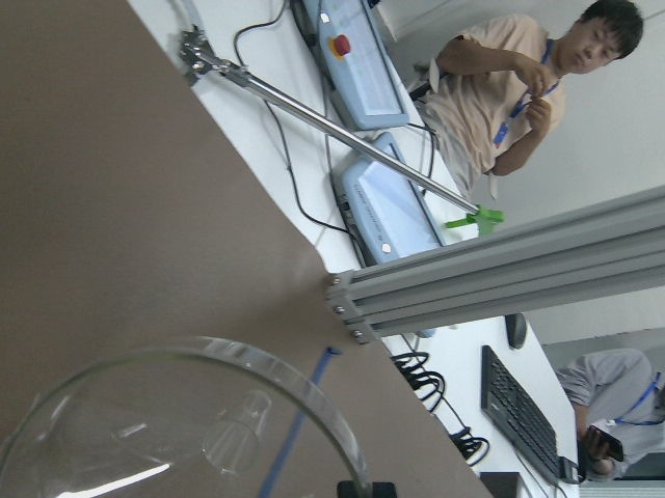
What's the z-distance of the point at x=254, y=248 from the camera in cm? ~37.0 centimeters
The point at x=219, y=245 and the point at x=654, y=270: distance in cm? ~29.4 centimeters
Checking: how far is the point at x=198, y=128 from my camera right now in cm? ~35.4 centimeters
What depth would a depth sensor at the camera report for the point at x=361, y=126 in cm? ~73.6 centimeters
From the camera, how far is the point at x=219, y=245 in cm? ~34.3 centimeters
